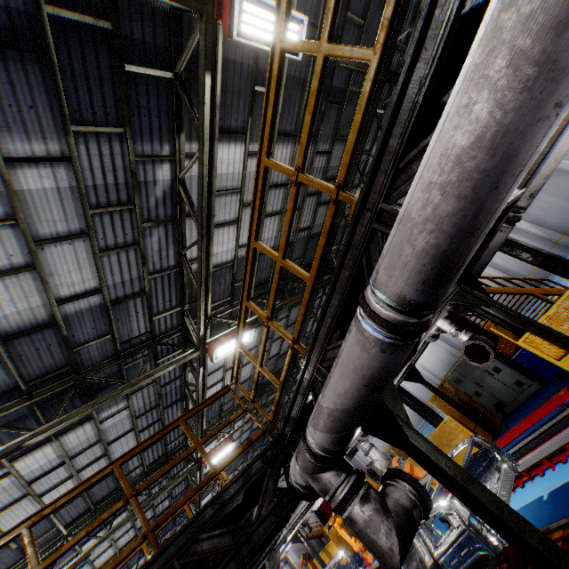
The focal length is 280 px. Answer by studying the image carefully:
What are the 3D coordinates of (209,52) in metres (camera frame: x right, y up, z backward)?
(-1.19, 3.67, -4.49)

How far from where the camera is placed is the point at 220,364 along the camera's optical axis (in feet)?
39.3

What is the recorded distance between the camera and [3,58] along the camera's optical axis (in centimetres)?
382

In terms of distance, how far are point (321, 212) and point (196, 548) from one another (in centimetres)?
1041

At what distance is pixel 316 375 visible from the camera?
11.5ft

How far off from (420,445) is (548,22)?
10.3ft

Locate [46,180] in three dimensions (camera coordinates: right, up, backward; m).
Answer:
(-4.01, 1.76, -4.80)

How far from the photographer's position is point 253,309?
13.5 ft

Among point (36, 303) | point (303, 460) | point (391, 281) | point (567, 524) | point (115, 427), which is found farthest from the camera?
point (115, 427)

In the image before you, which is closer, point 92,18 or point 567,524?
point 92,18

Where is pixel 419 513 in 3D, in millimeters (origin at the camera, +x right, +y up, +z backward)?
(1476, -2508, -3117)

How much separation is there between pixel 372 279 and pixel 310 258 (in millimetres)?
10862

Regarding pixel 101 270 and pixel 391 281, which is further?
pixel 101 270

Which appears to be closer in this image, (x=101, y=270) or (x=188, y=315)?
(x=101, y=270)

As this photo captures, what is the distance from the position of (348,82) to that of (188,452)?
33.9 ft

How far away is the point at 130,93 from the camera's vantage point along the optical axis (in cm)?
500

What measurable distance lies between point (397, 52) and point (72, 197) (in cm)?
1032

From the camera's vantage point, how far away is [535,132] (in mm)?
1259

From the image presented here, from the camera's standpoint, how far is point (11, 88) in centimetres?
400

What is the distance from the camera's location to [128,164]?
5.56 metres

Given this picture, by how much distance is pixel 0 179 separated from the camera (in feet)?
14.4

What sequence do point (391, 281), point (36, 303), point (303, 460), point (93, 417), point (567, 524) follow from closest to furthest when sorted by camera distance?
point (391, 281)
point (303, 460)
point (567, 524)
point (36, 303)
point (93, 417)

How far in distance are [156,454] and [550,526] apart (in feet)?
41.7
